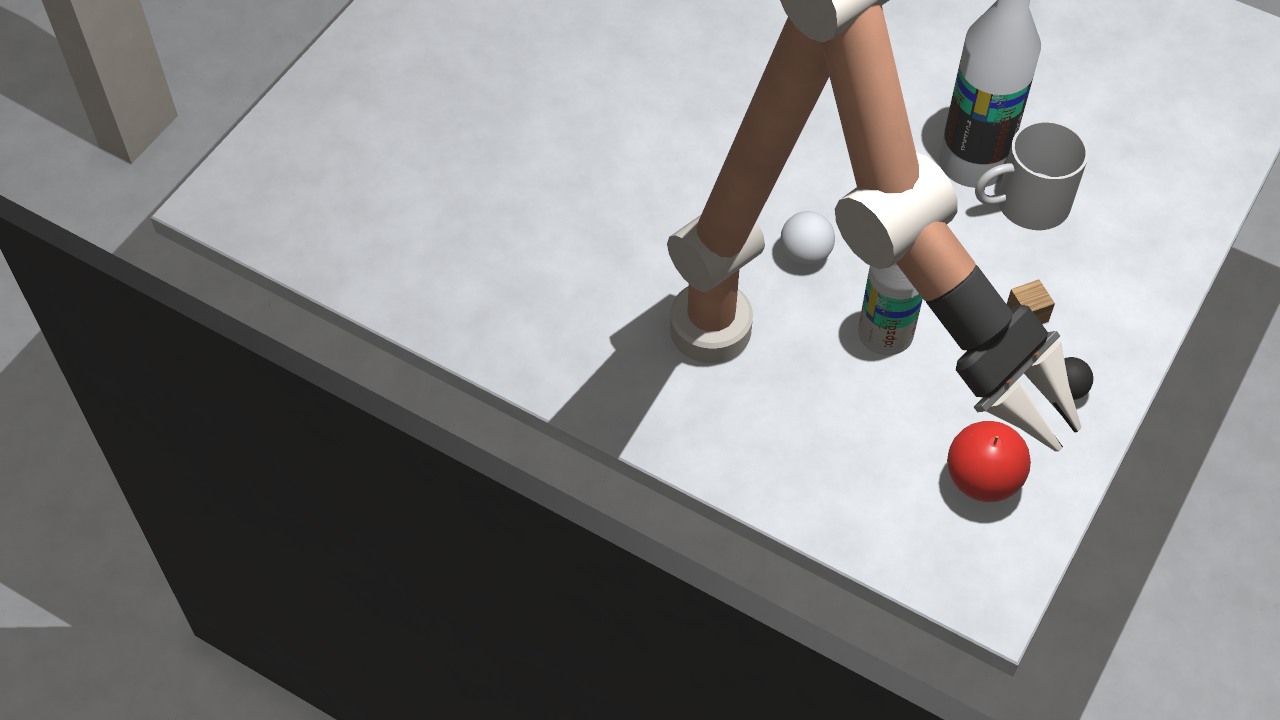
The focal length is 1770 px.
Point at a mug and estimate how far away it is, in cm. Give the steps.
Position in the image: (1032, 190)
Endpoints: (1009, 219), (1068, 127)
Apparent size = √((1068 − 1009)² + (219 − 127)²) = 109 px
Physical size ≈ 11.3 cm
Distance from the camera = focal length × physical size ÷ apparent size = 1770 × 11.3 ÷ 109 = 183.5 cm
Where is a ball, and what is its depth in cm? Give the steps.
Position in the image: (807, 238)
Endpoints: (795, 214), (819, 262)
Apparent size = √((819 − 795)² + (262 − 214)²) = 54 px
Physical size ≈ 5.6 cm
Distance from the camera = focal length × physical size ÷ apparent size = 1770 × 5.6 ÷ 54 = 183.6 cm
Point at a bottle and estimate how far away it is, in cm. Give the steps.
Position in the image: (888, 311)
Endpoints: (862, 304), (918, 314)
Apparent size = √((918 − 862)² + (314 − 304)²) = 57 px
Physical size ≈ 5.6 cm
Distance from the camera = focal length × physical size ÷ apparent size = 1770 × 5.6 ÷ 57 = 173.9 cm
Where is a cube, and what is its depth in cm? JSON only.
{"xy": [1033, 298], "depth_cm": 179.9}
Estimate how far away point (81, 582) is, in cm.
251.0
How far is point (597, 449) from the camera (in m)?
1.743
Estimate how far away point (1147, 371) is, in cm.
179.0
